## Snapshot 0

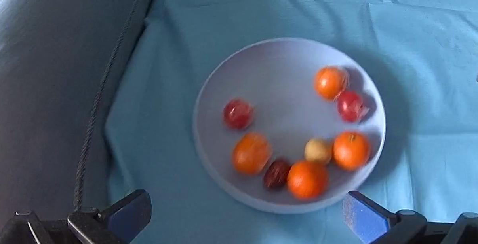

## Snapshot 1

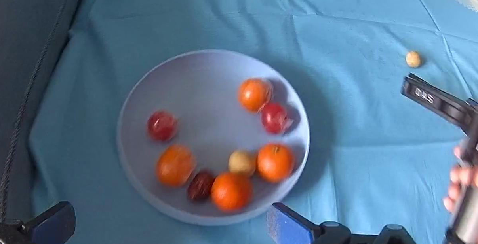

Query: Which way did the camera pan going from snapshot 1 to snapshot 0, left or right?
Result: left
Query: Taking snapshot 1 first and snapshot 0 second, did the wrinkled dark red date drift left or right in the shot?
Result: right
